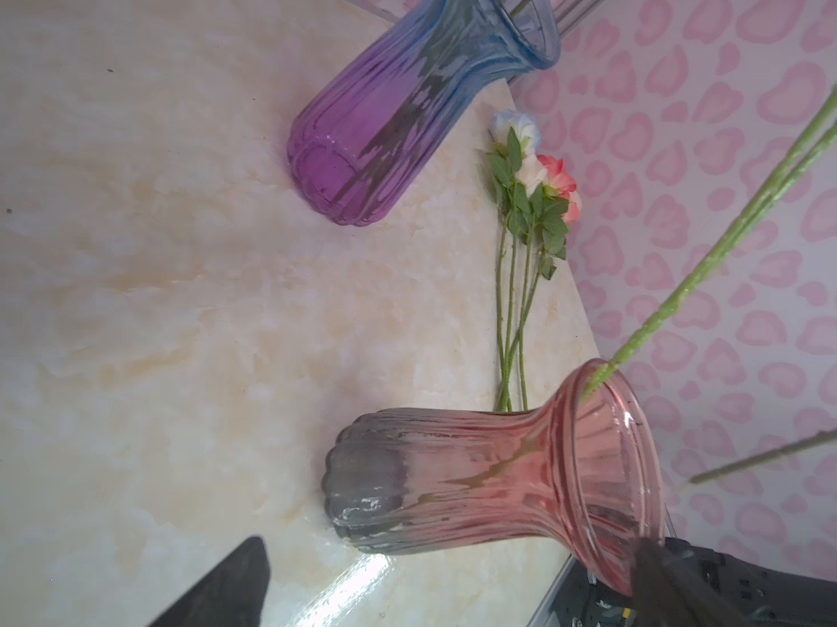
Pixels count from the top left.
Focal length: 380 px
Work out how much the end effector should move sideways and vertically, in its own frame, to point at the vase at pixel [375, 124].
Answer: left by 5.0 cm, up by 9.5 cm
